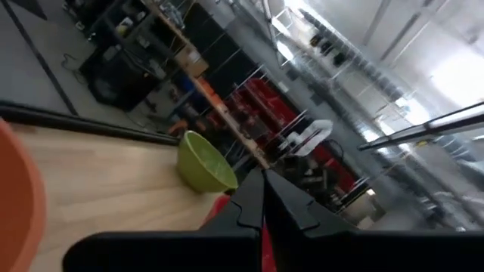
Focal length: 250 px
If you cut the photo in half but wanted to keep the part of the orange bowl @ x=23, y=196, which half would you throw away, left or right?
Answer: right
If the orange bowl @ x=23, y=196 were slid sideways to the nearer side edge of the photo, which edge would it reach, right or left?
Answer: left
